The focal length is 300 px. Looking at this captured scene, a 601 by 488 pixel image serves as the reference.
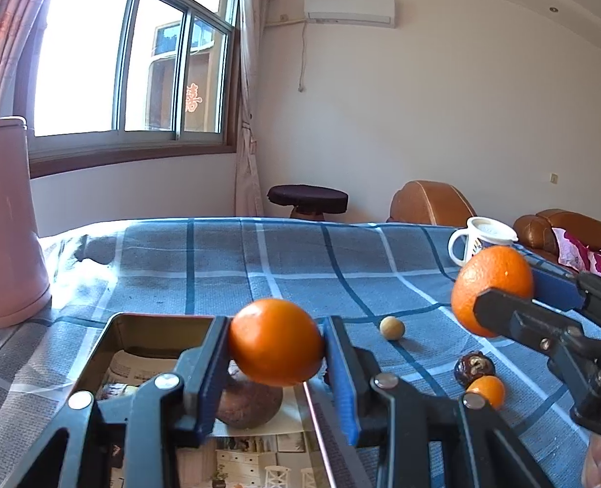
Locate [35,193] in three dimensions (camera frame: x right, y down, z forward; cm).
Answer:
(-94.5, -19.0, 75.2)

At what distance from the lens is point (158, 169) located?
4.886 ft

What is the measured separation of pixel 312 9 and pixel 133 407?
113.04 inches

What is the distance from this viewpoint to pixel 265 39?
7.501 ft

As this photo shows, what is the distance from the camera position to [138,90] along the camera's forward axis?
1.295 metres

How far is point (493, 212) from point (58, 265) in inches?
113.71

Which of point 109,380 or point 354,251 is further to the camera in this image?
point 354,251

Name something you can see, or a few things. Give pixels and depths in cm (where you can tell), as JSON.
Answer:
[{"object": "metal tin", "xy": [130, 336], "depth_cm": 22.1}, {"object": "small pale round fruit", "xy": [392, 328], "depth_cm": 29.4}, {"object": "small tangerine", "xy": [486, 390]}, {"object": "dark wrinkled fruit", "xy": [474, 367], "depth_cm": 22.3}]

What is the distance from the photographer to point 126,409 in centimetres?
6.3

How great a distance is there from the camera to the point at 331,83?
2314mm

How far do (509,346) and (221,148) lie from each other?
7.279ft

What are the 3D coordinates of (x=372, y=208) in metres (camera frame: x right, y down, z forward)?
(0.630, -0.307, 2.556)

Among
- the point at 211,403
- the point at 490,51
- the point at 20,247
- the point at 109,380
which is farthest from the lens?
the point at 490,51

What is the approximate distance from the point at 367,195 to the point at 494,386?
8.017ft

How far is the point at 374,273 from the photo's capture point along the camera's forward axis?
452 mm

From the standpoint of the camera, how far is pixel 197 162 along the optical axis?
1876 mm

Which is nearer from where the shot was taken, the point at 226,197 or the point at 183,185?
the point at 183,185

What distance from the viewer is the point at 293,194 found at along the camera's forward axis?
2.132m
